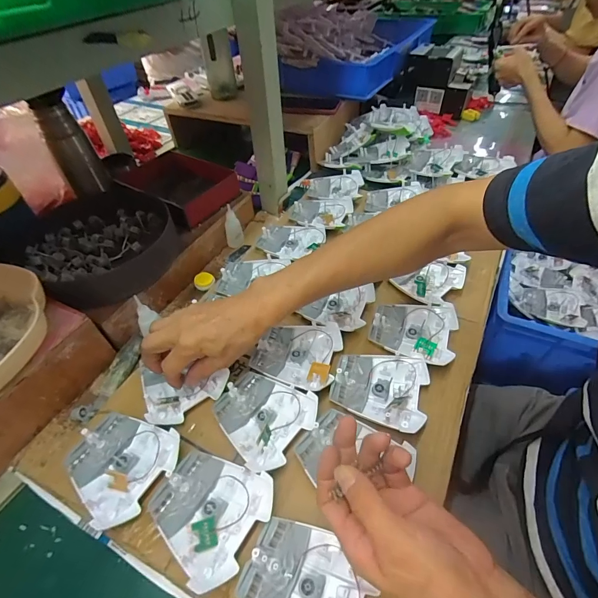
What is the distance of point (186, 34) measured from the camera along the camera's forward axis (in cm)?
42.7

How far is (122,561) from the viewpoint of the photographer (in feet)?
1.093

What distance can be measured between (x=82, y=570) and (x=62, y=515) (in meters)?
0.062

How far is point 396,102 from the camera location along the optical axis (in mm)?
995

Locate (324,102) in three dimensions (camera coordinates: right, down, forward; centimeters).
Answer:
(6.0, -46.6, 82.3)

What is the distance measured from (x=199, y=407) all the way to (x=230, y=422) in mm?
43

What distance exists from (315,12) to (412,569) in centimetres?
98.9

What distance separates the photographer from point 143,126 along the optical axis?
3.385ft

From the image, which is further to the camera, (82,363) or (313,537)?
(82,363)

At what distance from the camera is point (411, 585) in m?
0.219

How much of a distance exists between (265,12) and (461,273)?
0.456m

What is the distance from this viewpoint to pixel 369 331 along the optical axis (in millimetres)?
479

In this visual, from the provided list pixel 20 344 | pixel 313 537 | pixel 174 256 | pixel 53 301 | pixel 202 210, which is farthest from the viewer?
pixel 202 210

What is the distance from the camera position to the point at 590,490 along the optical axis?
337 mm

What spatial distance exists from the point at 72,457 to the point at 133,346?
0.147 meters

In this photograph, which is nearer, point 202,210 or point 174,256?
point 174,256

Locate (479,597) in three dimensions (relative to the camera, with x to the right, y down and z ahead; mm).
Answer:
(112, 185, 213)

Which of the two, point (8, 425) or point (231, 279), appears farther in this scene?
point (231, 279)

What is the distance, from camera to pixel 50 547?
0.347 metres

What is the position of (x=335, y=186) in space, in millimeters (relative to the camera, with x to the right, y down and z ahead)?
(78, -238, 734)

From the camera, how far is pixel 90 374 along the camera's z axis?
1.483ft

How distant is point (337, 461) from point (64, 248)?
49.3cm

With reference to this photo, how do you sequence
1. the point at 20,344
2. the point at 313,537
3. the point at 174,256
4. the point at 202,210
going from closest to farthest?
the point at 313,537 → the point at 20,344 → the point at 174,256 → the point at 202,210
